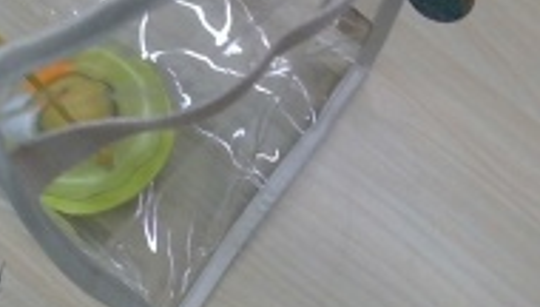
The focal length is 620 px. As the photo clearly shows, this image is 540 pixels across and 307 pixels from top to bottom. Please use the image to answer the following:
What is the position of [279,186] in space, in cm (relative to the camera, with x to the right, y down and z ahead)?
(0.5, 1.8, 34.3)

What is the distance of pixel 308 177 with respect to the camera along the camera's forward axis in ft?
1.176

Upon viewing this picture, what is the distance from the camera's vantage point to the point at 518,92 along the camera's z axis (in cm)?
40.0

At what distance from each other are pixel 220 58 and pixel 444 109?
0.465 feet

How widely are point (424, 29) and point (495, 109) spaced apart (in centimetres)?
6.7

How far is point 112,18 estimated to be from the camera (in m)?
0.153

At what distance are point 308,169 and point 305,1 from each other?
4.31 inches

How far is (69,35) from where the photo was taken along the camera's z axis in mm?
149

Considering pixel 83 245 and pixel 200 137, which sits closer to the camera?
pixel 83 245

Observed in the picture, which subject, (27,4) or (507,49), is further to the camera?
(507,49)

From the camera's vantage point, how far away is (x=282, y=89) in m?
0.368

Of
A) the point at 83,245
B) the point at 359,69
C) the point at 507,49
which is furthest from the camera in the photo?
the point at 507,49

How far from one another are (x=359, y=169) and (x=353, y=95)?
4.5 cm

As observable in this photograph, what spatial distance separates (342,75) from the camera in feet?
1.233

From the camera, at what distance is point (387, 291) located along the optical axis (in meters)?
0.349

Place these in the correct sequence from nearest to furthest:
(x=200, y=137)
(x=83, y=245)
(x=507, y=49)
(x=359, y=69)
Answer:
(x=83, y=245)
(x=200, y=137)
(x=359, y=69)
(x=507, y=49)

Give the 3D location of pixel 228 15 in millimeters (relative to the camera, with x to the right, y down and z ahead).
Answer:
(-26, -85, 378)

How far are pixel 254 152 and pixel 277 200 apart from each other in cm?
3.0

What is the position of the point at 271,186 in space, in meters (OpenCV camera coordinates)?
(0.000, 0.018, 0.343)

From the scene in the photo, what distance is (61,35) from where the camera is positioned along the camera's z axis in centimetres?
14.9

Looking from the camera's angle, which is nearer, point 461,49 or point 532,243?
point 532,243

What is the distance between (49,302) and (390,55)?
0.247 m

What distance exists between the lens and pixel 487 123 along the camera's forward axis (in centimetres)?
39.0
